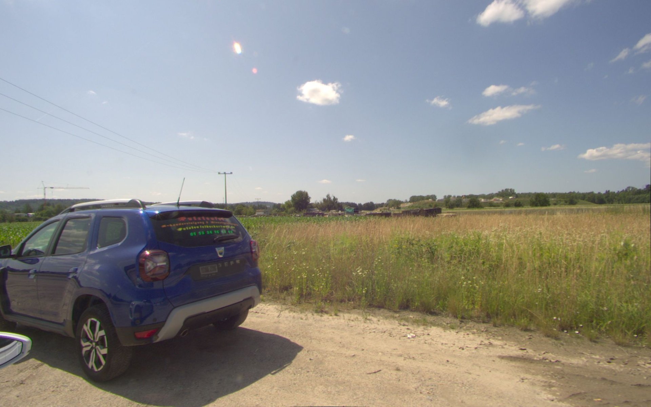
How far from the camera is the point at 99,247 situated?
3.40m

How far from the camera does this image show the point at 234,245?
146 inches

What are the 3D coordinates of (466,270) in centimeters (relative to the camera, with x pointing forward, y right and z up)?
(560, 235, -98)

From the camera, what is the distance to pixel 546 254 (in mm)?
5927

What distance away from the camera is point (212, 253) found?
11.1ft

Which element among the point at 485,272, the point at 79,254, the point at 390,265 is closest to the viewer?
the point at 79,254

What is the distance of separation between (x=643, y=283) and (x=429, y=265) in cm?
302

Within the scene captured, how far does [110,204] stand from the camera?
3.70 meters

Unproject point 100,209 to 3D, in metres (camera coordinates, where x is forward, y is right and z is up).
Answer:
(3.50, -2.37, 0.01)

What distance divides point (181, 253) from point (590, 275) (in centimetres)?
606

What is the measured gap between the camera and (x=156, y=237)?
304 cm

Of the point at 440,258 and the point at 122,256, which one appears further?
the point at 440,258

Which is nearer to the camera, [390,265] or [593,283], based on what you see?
[593,283]

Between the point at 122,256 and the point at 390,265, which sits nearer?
the point at 122,256

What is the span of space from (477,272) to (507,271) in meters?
0.61

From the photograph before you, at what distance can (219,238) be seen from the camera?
3480 millimetres

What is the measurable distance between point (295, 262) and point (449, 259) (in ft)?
10.1

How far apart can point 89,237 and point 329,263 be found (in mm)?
4101

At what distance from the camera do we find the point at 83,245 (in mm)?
3399

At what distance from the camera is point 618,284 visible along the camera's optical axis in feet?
15.8

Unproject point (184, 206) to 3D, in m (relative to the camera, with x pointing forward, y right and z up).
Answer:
(3.98, -1.69, 0.03)

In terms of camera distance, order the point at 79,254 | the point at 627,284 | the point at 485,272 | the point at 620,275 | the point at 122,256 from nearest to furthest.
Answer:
the point at 122,256
the point at 79,254
the point at 627,284
the point at 620,275
the point at 485,272

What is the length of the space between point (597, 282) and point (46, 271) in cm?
739
